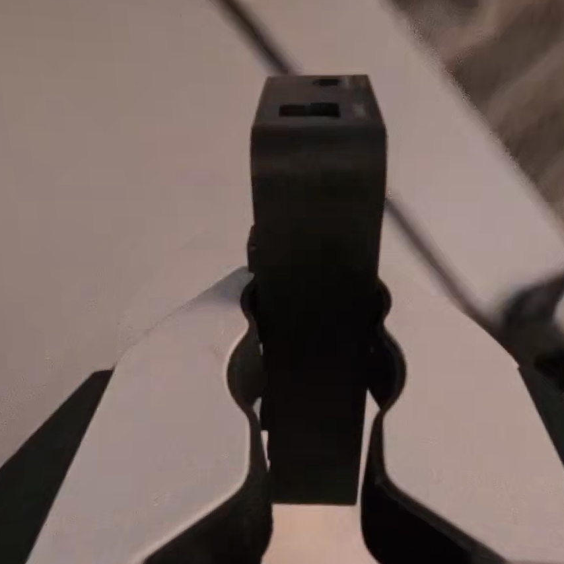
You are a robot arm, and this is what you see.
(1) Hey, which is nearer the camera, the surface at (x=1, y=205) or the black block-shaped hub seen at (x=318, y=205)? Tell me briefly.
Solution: The black block-shaped hub seen at (x=318, y=205) sits closer.
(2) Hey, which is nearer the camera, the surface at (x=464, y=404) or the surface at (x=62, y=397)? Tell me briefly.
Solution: The surface at (x=464, y=404) sits closer.
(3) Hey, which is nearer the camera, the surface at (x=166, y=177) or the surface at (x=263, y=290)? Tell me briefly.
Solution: The surface at (x=263, y=290) sits closer.
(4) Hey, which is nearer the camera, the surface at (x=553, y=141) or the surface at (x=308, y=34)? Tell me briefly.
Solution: The surface at (x=308, y=34) sits closer.
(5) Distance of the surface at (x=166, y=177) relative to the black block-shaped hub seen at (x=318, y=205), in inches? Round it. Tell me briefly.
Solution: About 13 inches.
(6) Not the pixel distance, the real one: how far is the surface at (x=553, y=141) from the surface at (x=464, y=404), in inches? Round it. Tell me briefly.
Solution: 76 inches or so.
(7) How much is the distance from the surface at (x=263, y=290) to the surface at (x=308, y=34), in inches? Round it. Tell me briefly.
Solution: Roughly 18 inches.
